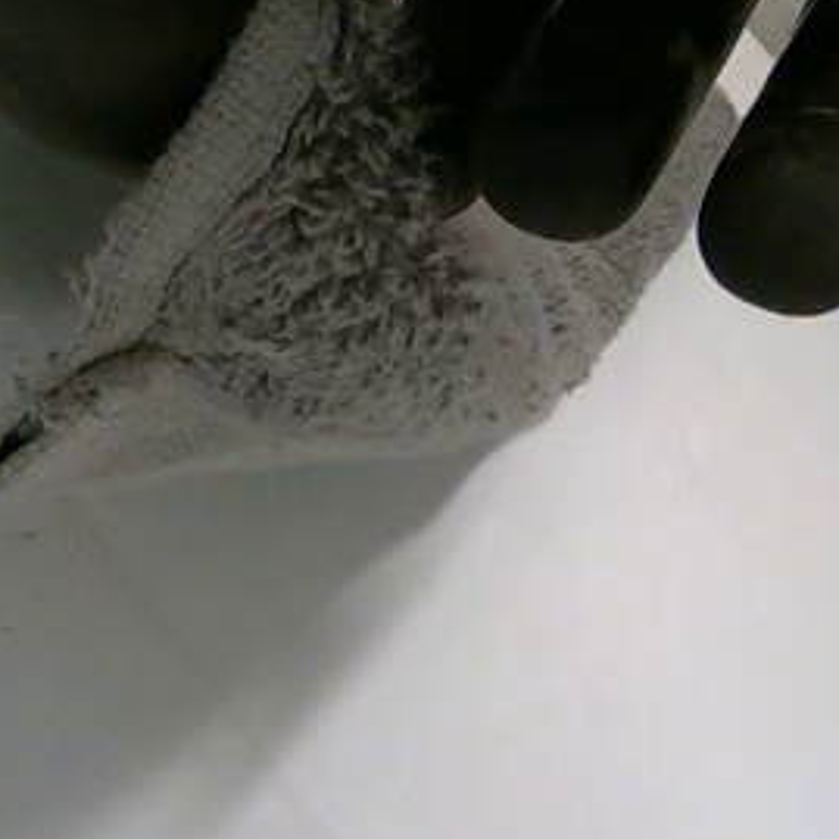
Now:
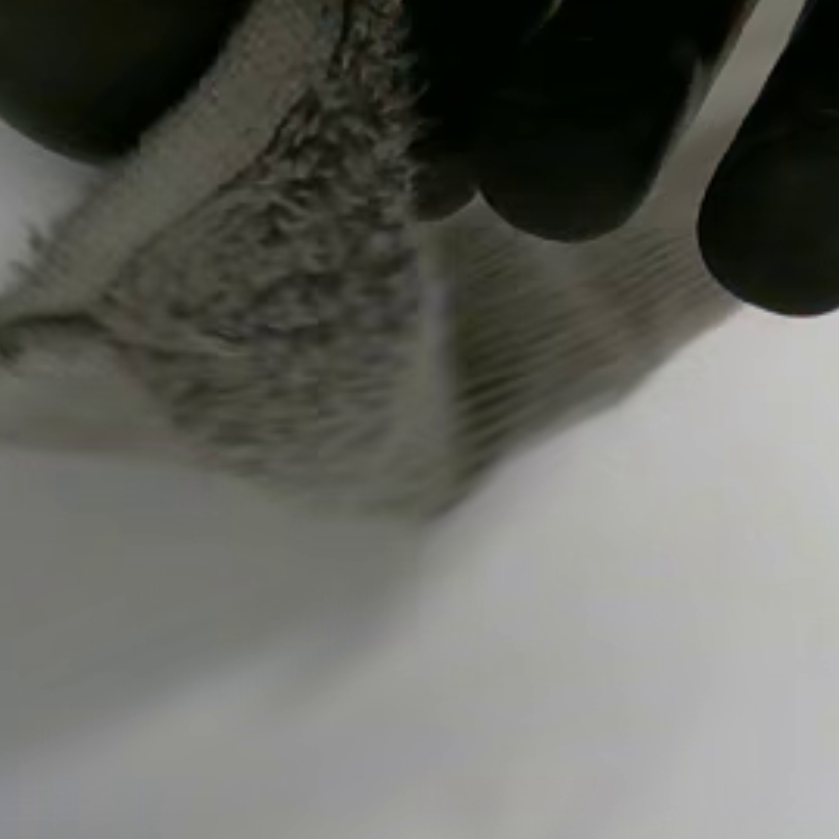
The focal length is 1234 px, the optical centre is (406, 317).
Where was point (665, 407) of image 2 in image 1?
out of view
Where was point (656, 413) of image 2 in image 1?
out of view
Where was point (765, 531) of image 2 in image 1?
out of view
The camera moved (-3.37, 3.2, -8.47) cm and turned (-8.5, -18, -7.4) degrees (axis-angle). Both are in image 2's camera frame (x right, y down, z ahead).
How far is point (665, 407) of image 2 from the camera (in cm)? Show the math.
Same point in image 1: out of view, so can't triangulate
Depth by eye ≈ 26.6 cm
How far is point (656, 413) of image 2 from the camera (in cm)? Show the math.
Same point in image 1: out of view, so can't triangulate
Depth by eye ≈ 26.3 cm
